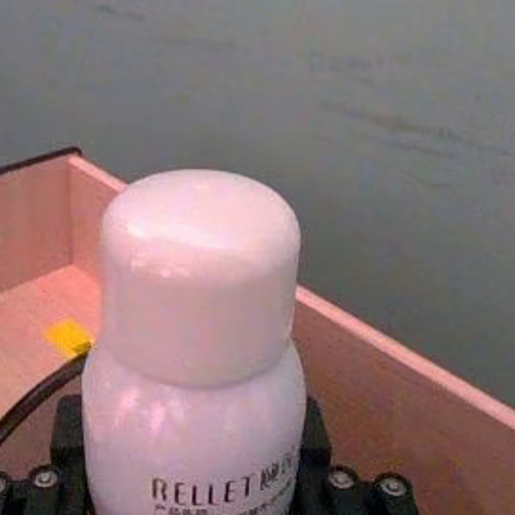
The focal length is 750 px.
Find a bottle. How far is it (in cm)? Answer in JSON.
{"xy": [192, 384], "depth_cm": 11.6}
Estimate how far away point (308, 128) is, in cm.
31.6
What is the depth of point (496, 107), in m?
0.258
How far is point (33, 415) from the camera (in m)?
0.202
